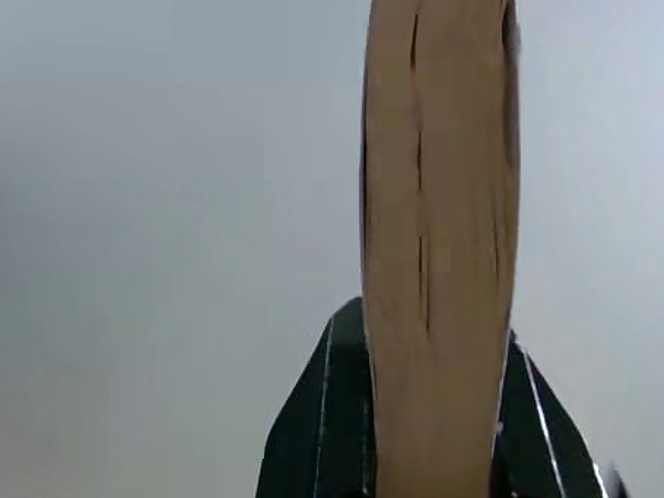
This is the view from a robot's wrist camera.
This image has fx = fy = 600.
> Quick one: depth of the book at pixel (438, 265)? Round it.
6 centimeters
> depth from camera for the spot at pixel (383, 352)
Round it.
7 centimeters
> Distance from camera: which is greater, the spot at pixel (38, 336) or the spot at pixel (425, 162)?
the spot at pixel (38, 336)
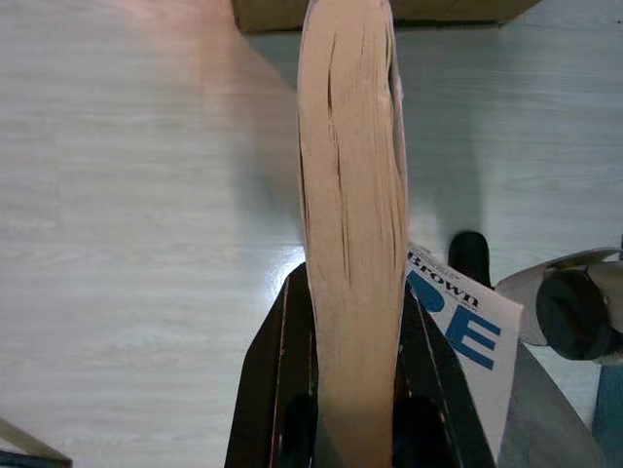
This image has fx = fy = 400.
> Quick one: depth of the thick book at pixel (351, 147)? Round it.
7 centimeters
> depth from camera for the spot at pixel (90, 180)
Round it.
61 centimeters
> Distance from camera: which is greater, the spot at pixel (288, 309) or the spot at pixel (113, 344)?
the spot at pixel (113, 344)
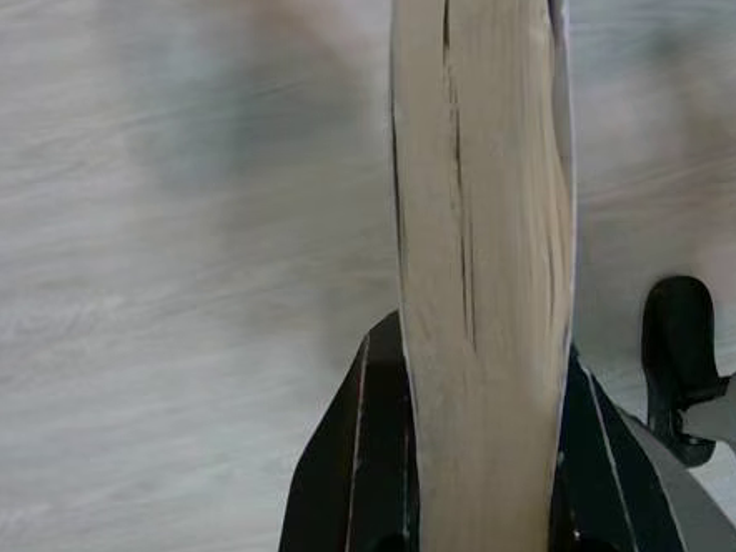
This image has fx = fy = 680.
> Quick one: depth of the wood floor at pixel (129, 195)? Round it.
67 centimeters
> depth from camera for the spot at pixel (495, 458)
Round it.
7 centimeters
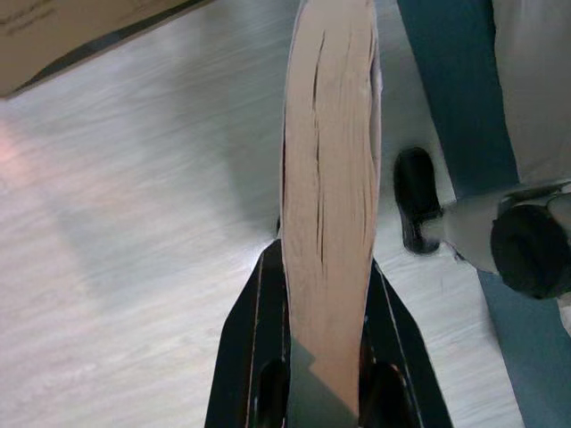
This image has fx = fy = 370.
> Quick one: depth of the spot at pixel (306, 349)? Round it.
7 centimeters
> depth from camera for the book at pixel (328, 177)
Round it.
7 centimeters
